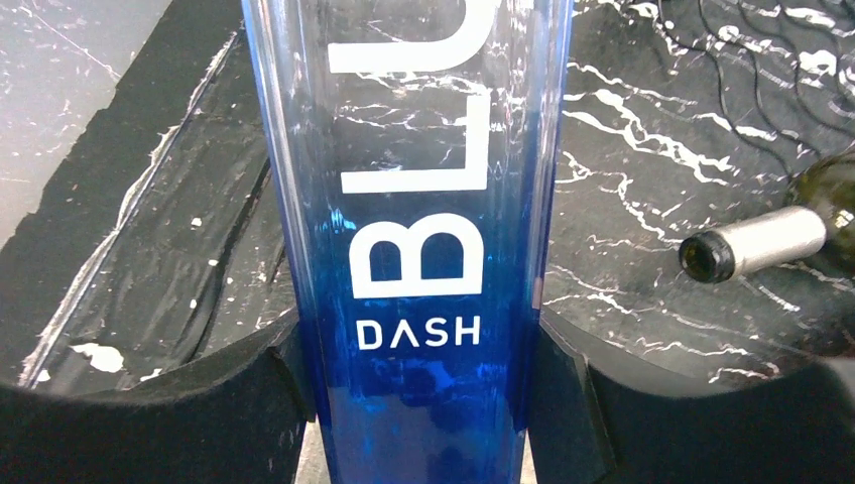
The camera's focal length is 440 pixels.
Operator: To crop the blue bottle at x=410, y=88 out of this picture while leaving the dark green wine bottle at x=806, y=231 in, which edge, left or right, should the crop come from?
(1) right (2) left
Robot: (2) left
Operator: If a vertical crop line were drawn between the dark green wine bottle at x=806, y=231 and the blue bottle at x=410, y=88, which side, right or left, should you keep to retain the dark green wine bottle at x=806, y=231?
(1) left (2) right
Robot: (2) right
Operator: If you slide a card upward over the picture from the bottom, which of the blue bottle at x=410, y=88 or the dark green wine bottle at x=806, y=231 disappears later?
(1) the dark green wine bottle (2) the blue bottle
Robot: (2) the blue bottle
Operator: Cropping slivers off the image's upper edge, which object is lost sooner, the dark green wine bottle at x=806, y=231 or the blue bottle at x=410, y=88?
(1) the dark green wine bottle (2) the blue bottle
Robot: (2) the blue bottle
Operator: For a time-of-flight sensor at the lens, would the blue bottle at x=410, y=88 or the dark green wine bottle at x=806, y=231 return its echo later? Pick the dark green wine bottle at x=806, y=231 or the blue bottle at x=410, y=88.
(1) the blue bottle (2) the dark green wine bottle
Robot: (2) the dark green wine bottle
